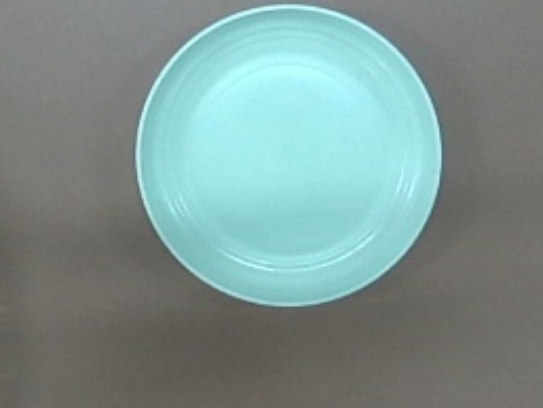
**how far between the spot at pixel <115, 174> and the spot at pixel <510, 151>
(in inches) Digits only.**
10.5

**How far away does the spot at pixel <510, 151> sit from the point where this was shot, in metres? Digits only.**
0.555

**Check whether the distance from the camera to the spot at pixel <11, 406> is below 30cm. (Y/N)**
N

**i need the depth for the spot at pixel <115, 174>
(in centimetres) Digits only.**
55.6

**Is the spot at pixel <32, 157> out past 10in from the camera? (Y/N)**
Y

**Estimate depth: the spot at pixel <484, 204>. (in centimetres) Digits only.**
56.2

